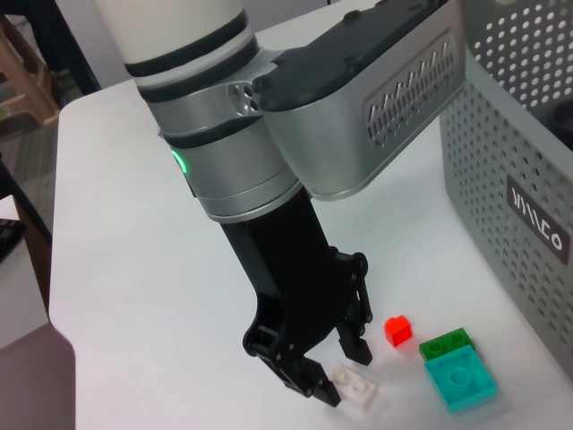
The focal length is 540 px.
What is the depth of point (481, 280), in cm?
39.2
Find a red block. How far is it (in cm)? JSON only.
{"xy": [397, 327], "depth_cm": 36.4}
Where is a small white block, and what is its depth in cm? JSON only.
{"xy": [354, 389], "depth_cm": 35.7}
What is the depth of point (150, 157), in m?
0.621
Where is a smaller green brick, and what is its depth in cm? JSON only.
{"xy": [457, 339], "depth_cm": 35.4}
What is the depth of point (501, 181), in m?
0.315
